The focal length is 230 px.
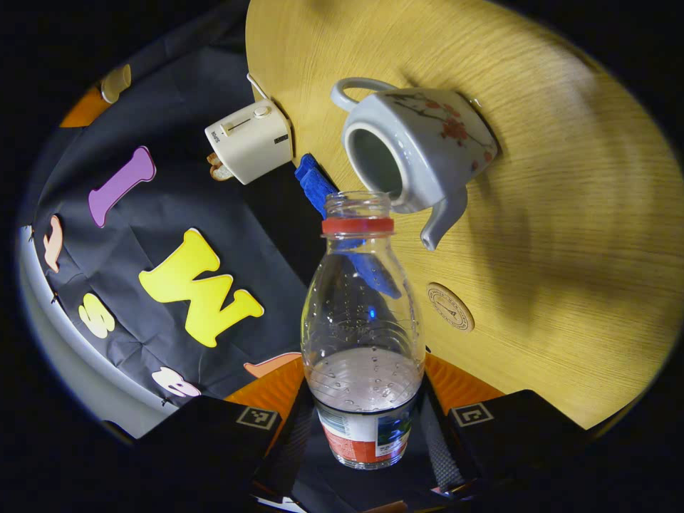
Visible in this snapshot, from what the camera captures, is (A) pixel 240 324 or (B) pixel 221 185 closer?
(B) pixel 221 185

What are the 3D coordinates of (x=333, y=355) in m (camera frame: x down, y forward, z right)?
(0.046, 0.084, -0.004)

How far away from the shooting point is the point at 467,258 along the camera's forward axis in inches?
7.36

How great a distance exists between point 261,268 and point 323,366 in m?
0.568

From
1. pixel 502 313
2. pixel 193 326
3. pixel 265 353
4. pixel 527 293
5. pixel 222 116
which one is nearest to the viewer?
pixel 527 293

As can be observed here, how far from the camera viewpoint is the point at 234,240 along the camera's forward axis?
1.867ft

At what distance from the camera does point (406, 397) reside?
0.080 metres

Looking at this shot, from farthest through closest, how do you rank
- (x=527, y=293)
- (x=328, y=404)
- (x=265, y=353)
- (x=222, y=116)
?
1. (x=265, y=353)
2. (x=222, y=116)
3. (x=527, y=293)
4. (x=328, y=404)

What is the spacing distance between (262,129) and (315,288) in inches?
15.75

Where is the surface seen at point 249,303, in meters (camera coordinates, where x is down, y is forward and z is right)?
(0.157, 0.628, -0.284)

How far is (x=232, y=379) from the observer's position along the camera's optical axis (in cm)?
70.0

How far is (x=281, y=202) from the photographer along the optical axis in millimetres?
577

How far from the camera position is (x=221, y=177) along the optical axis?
0.509 m

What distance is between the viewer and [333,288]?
0.089 m

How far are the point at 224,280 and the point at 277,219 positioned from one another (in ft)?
0.833

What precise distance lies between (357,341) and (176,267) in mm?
685

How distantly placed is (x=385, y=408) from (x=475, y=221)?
160 millimetres

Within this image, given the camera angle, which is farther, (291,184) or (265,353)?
(265,353)

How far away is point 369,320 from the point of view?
0.273ft

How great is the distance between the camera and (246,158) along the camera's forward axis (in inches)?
15.13

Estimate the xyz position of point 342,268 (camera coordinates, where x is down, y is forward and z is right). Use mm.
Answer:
(6, 90, 0)

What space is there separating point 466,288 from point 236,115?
53.3cm

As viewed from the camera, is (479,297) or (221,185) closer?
(479,297)
